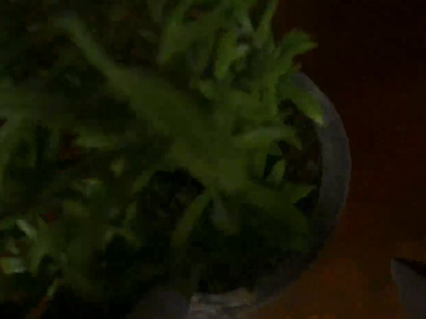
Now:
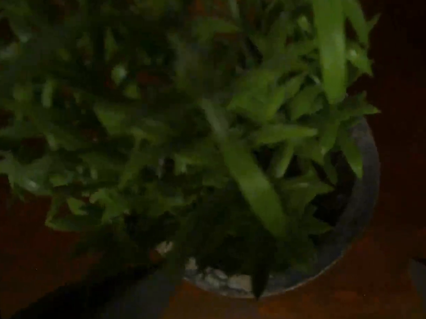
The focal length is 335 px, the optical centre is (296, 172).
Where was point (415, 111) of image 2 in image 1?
[397, 113]
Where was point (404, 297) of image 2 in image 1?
out of view
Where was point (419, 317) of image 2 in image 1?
out of view
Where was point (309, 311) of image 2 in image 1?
out of view
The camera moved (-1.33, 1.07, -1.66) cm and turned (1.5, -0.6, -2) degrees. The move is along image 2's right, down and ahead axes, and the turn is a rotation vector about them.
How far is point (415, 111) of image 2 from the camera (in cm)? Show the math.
In image 1: (397, 113)
Lens distortion: small
Without the rotation = (397, 113) rotated by (-1.5, 0.6, 2) degrees = (402, 125)
Shift in y = 125 - 111 = 14 px
Pixels from centre = 125 - 172 = -47 px
Depth = (focal length · move down - pixels from centre · move ahead) / shift = (335 · 1.07 - (-47) · (-1.66)) / 14 = (358.45 - 78.02) / 14 = 280.43 / 14 = 20.0 cm
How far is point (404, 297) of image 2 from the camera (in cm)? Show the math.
In image 1: out of view, so can't triangulate
Estimated depth ≈ 16.4 cm
